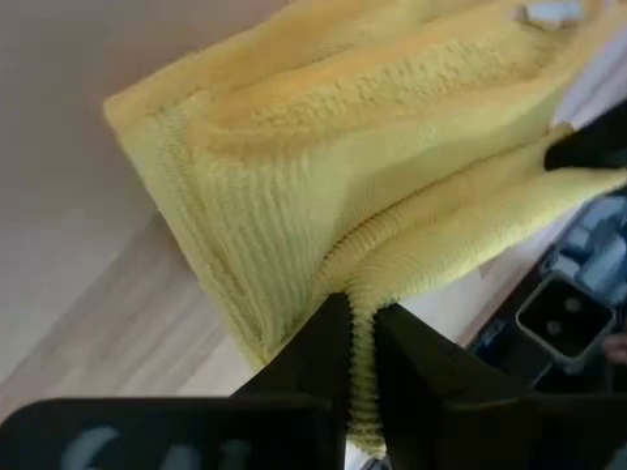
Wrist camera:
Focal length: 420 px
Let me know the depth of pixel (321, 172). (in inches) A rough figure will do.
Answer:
About 4 in
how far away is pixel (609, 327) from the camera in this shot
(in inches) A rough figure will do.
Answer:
About 10 in
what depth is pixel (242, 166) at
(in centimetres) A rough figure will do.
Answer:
About 9 cm
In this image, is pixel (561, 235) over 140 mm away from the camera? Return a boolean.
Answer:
True
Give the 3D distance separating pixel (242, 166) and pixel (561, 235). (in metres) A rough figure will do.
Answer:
About 0.27 m
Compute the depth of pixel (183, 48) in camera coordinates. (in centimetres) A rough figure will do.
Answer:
About 8 cm
